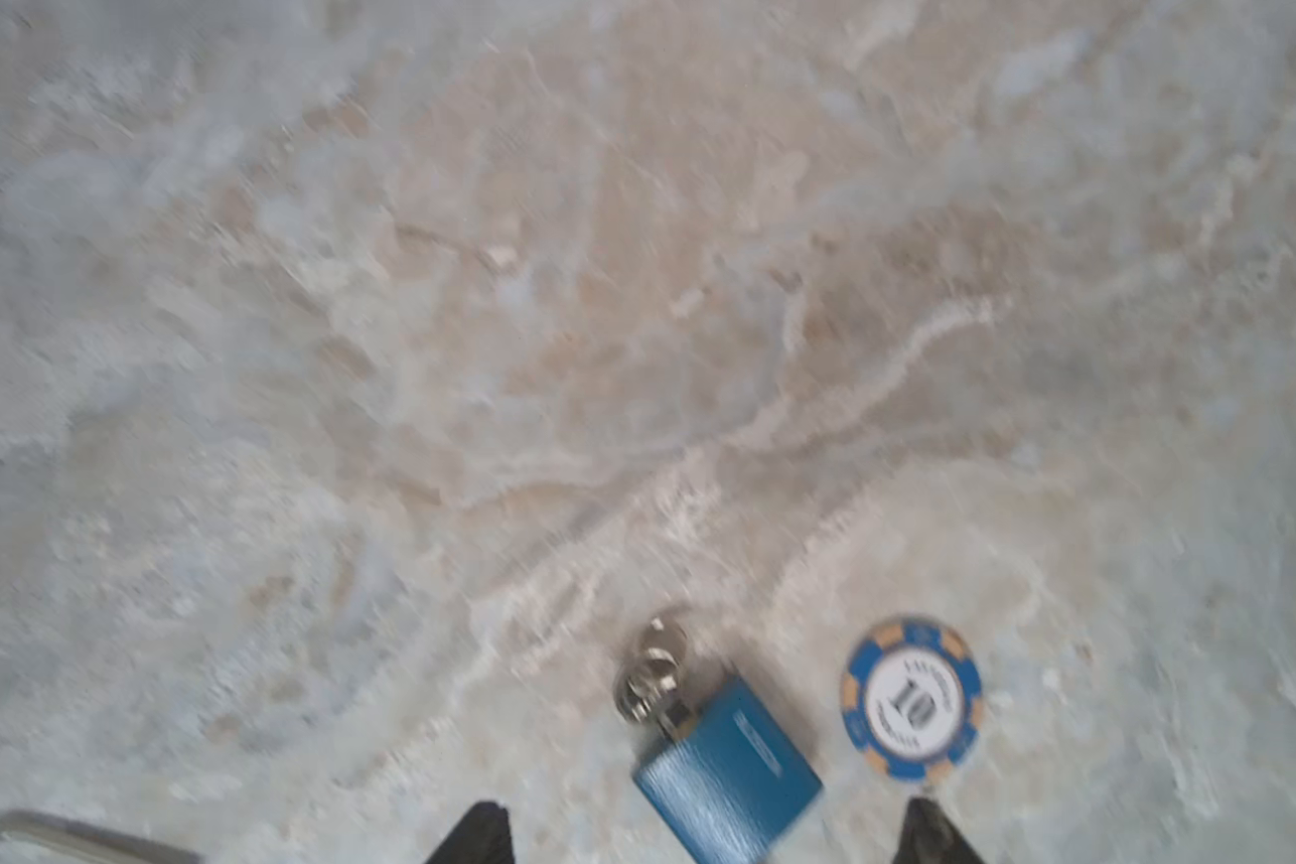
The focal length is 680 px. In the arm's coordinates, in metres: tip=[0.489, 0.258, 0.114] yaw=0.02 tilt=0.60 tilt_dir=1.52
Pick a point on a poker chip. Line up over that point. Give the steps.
Poker chip: at (912, 686)
Where the gripper would land: (663, 694)
Error right in the picture ≈ 0.070 m
Error up in the picture ≈ 0.002 m
Picture right, in the arm's axes = (cos(yaw), sin(yaw)) = (cos(0.02), sin(0.02)) = (1.000, 0.020)
Picture up, in the arm's axes = (-sin(yaw), cos(yaw)) = (-0.020, 1.000)
Move = error right × picture right + error up × picture up = 0.070 × (1.000, 0.020) + 0.002 × (-0.020, 1.000) = (0.070, 0.003) m
Goal = tip + move = (0.489, 0.258) + (0.070, 0.003) = (0.559, 0.261) m
Length of the move = √(0.070² + 0.003²) = 0.070 m
Lined up already (within 0.02 m)? 0.070 ≥ 0.02, so no
